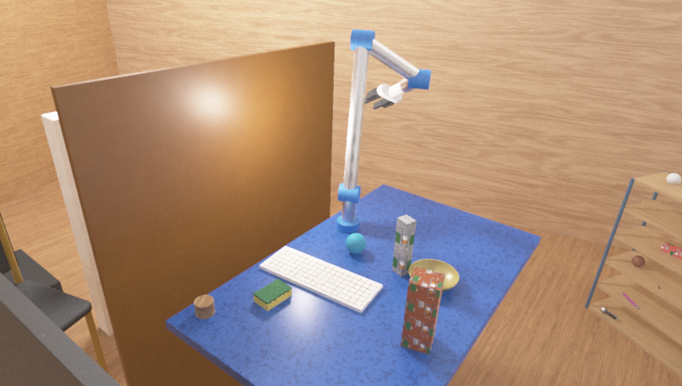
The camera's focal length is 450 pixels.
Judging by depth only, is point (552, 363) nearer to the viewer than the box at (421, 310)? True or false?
false
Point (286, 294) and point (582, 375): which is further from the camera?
point (582, 375)
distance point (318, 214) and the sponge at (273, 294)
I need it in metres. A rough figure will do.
0.9 m
